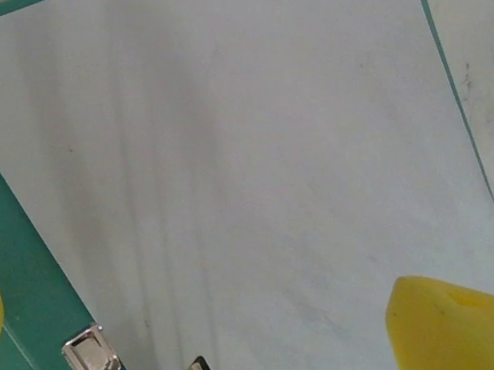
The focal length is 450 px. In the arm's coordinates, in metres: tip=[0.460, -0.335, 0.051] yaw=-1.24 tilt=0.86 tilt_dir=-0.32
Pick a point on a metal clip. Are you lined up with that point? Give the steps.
Metal clip: pixel (89, 353)
Spot straight below the gripper: (128, 279)
Offset right in the image ≈ -0.015 m
Offset up in the image ≈ -0.014 m
Image right, in the arm's axes = (cos(yaw), sin(yaw)) = (cos(-1.24), sin(-1.24)) = (0.325, -0.946)
Image up, in the arm's axes = (-sin(yaw), cos(yaw)) = (0.946, 0.325)
Move = offset right · image right + offset up · image up = -0.015 · (0.325, -0.946) + (-0.014) · (0.946, 0.325) = (-0.018, 0.010) m
Goal = tip + move = (0.460, -0.335) + (-0.018, 0.010) = (0.442, -0.325) m
Length of the move = √((-0.018)² + 0.010²) = 0.021 m
Lined up (within 0.02 m)? 0.021 ≥ 0.02, so no
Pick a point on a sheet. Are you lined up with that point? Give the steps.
Sheet: pixel (221, 126)
Spot straight below the gripper: (128, 279)
Offset right in the image ≈ 0.031 m
Offset up in the image ≈ 0.047 m
Image right, in the arm's axes = (cos(yaw), sin(yaw)) = (cos(-1.24), sin(-1.24)) = (0.325, -0.946)
Image up, in the arm's axes = (-sin(yaw), cos(yaw)) = (0.946, 0.325)
Move = offset right · image right + offset up · image up = 0.031 · (0.325, -0.946) + 0.047 · (0.946, 0.325) = (0.055, -0.014) m
Goal = tip + move = (0.460, -0.335) + (0.055, -0.014) = (0.515, -0.349) m
Length of the move = √(0.055² + (-0.014)²) = 0.057 m
Lined up (within 0.02 m)? 0.057 ≥ 0.02, so no
